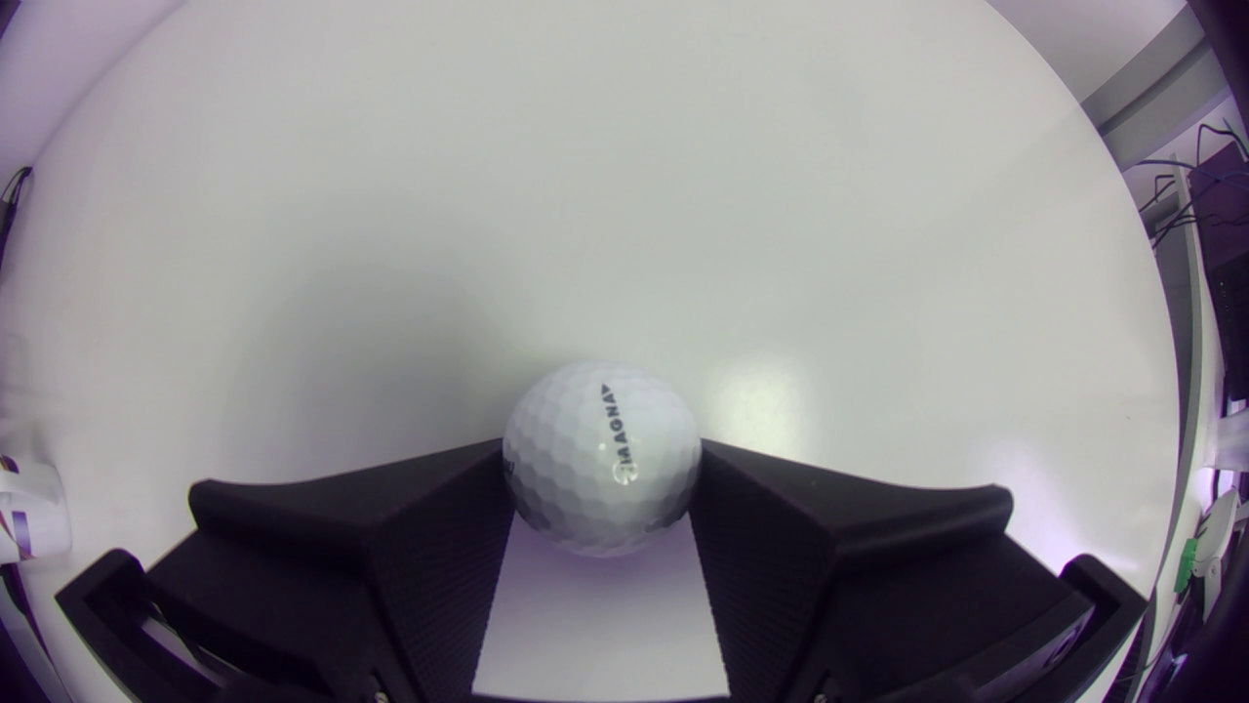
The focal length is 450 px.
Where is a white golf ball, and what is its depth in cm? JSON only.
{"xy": [603, 456], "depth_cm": 10.3}
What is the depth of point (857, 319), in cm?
12.4
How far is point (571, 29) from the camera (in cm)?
14.6
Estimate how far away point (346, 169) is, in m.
0.134
